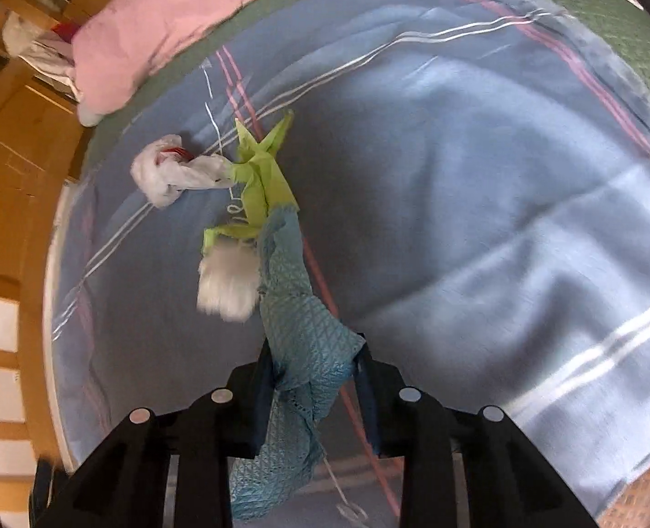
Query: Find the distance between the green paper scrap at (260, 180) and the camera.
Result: It's about 7.0 in away.
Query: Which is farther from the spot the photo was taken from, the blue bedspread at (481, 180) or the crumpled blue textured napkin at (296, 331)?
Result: Probably the blue bedspread.
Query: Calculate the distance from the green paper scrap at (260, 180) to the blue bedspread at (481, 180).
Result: Estimated: 5.7 in.
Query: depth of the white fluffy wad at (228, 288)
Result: I'd estimate 7.0 in.
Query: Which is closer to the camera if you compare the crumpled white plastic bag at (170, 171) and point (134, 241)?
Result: Should be the crumpled white plastic bag at (170, 171).
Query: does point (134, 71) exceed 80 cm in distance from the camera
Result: No
